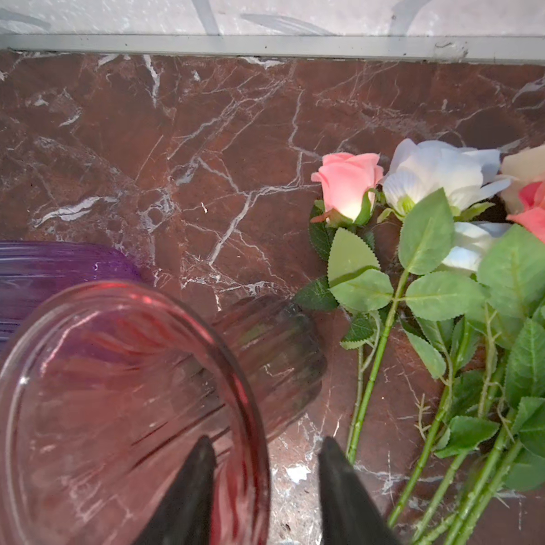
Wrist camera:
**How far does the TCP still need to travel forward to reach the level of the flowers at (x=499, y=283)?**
Approximately 0.115 meters.

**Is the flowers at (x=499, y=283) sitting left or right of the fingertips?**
Right.

